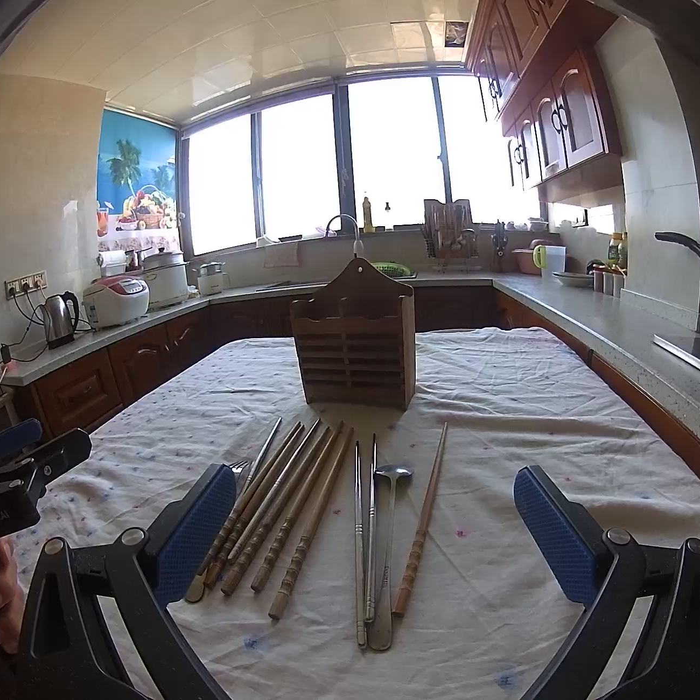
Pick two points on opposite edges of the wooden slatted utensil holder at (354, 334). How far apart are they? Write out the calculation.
True size ≈ 19.1 cm
Edge pixels: (351, 260), (354, 403)
Size in pixels = √((354 - 351)² + (403 - 260)²) = 143 px
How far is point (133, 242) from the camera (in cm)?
164.0
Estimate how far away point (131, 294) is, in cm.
109.3
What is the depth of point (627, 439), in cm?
27.9
